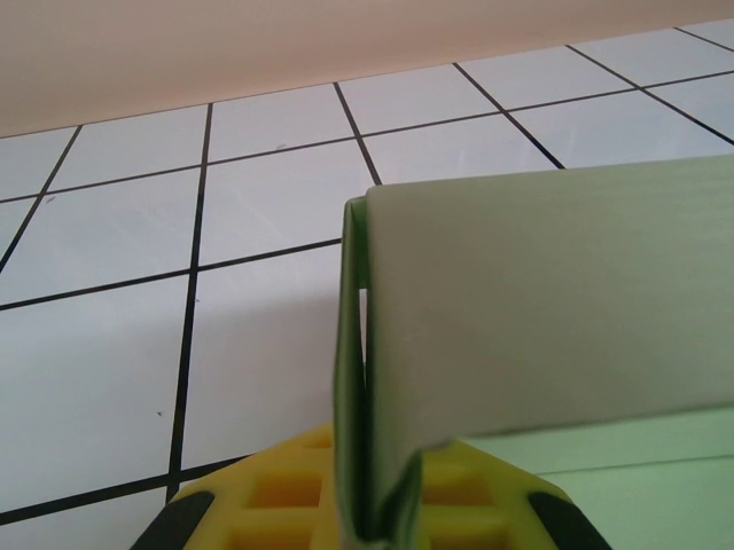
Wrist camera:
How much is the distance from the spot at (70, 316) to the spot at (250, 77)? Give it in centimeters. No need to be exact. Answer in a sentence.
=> The distance is about 26 cm.
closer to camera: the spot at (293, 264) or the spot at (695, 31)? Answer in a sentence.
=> It looks like the spot at (293, 264) is nearer.
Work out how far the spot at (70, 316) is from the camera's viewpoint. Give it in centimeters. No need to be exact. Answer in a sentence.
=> The spot at (70, 316) sits about 20 cm away.
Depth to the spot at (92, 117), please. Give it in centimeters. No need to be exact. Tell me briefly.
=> Looks like 36 cm.
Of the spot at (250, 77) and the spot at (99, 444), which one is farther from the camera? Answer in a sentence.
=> I'd go with the spot at (250, 77).
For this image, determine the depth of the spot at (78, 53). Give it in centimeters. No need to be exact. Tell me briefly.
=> Estimated at 35 cm.
